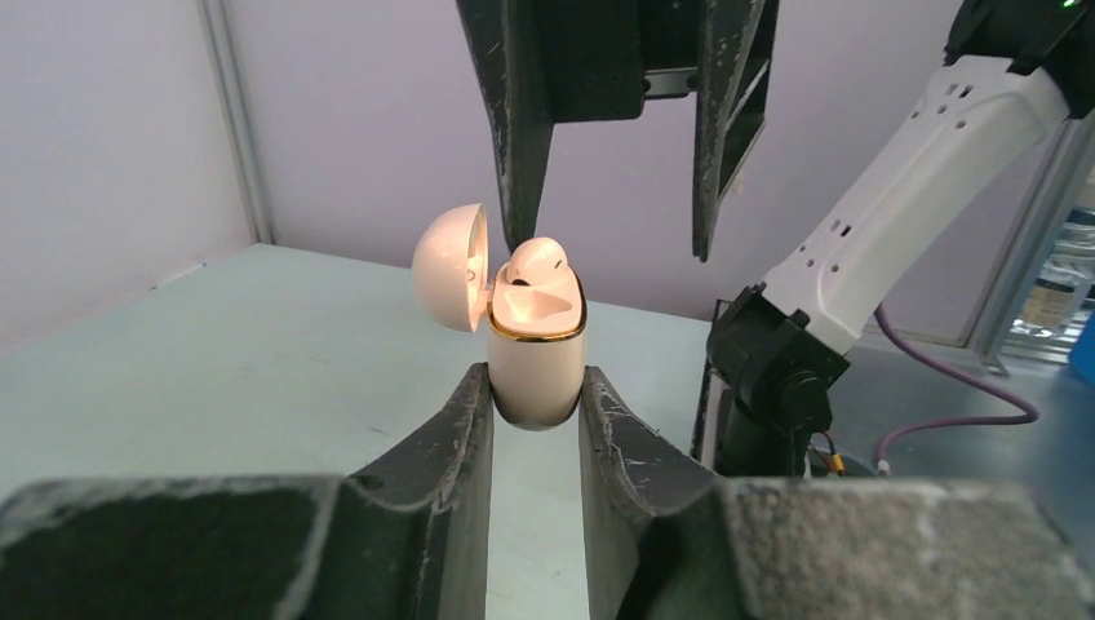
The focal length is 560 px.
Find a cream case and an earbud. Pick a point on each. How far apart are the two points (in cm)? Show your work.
Cream case: at (530, 302), depth ≈ 12.6 cm
Earbud: at (537, 264), depth ≈ 13.0 cm
Gap in the image plane ≈ 0.9 cm
Depth gap = 13.0 − 12.6 = 0.4 cm
Straight-line distance = √(gap in the image plane² + depth gap²) = √(0.9² + 0.4²) = 1.0 cm
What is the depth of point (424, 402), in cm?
53.6
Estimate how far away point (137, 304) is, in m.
0.686
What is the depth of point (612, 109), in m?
0.221
